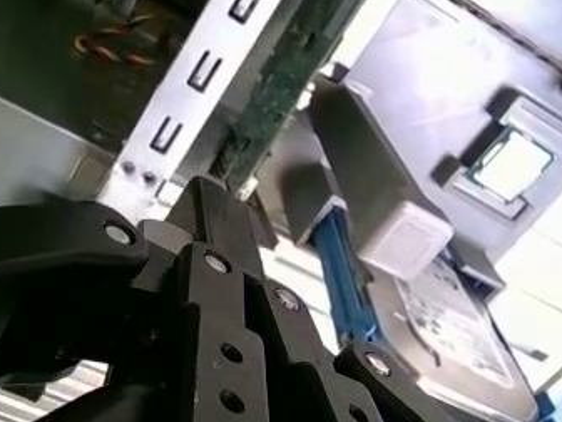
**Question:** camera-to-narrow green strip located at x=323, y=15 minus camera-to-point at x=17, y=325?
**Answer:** 7.9 in more distance.

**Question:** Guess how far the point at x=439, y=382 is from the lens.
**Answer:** About 11.4 in from the camera.

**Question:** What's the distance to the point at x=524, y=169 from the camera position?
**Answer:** The camera is 15.4 in from the point at x=524, y=169.

